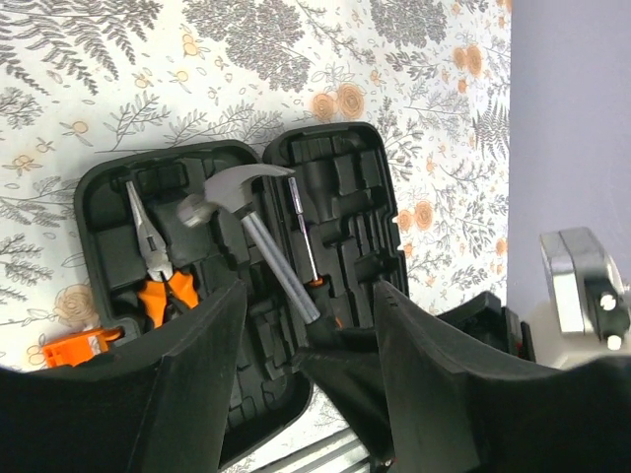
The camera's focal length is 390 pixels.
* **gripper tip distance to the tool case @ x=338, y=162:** 25.0 centimeters
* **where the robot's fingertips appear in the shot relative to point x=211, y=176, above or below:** below
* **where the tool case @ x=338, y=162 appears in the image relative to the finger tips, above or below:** above
